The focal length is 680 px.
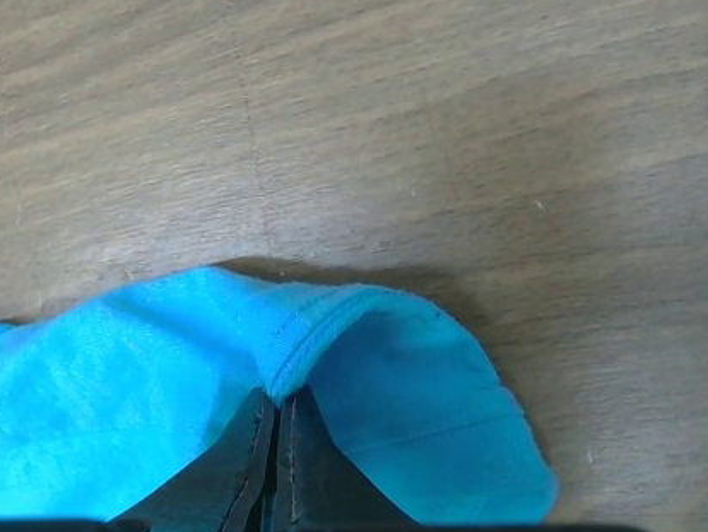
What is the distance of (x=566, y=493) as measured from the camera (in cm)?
15.6

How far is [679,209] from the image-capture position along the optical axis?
0.476 ft

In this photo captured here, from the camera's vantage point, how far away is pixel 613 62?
14.5 cm

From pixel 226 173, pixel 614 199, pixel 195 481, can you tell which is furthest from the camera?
pixel 226 173

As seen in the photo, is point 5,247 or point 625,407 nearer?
point 625,407

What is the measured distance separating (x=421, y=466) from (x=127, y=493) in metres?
0.08

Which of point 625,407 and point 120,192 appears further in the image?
point 120,192

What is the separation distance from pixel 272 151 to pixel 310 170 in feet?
0.04

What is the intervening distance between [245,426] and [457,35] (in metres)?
0.10

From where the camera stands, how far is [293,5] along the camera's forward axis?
0.16m

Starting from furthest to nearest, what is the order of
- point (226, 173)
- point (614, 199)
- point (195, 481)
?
point (226, 173), point (614, 199), point (195, 481)

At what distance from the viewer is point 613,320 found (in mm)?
150

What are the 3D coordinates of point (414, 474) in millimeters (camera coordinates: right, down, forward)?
(14, 50, 159)

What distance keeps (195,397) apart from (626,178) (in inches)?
4.43

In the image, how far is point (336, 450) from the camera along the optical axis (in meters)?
0.10

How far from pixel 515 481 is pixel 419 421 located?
0.03 metres

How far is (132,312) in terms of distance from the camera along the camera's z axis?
174mm

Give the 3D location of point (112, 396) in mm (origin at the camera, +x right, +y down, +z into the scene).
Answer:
(-65, 35, 177)

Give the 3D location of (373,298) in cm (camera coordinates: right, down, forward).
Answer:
(0.4, 0.7, 15.0)

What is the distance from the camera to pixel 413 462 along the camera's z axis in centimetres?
16.0

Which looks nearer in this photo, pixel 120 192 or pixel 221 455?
pixel 221 455

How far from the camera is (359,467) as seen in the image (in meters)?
0.16

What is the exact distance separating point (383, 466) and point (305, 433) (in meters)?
0.06
